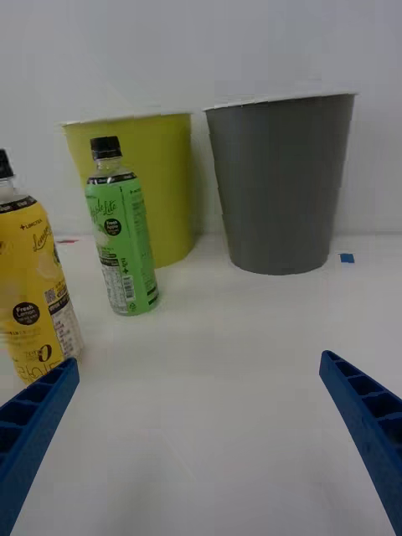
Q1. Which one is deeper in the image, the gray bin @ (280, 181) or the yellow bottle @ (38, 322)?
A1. Between the gray bin @ (280, 181) and the yellow bottle @ (38, 322), the one that lies farther from the camera is the gray bin.

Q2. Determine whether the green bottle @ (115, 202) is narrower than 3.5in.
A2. yes

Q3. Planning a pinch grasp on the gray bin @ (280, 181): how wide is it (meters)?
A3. From the image, the width of the gray bin @ (280, 181) is estimated at 0.166m.

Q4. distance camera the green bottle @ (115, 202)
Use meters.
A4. The depth of the green bottle @ (115, 202) is 0.346m.

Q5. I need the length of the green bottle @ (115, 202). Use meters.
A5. The object referred to as the green bottle @ (115, 202) is roughly 0.203m long.

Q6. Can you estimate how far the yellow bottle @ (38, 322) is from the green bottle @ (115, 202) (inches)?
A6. The yellow bottle @ (38, 322) lies at a distance from the green bottle @ (115, 202) of about 5.6in.

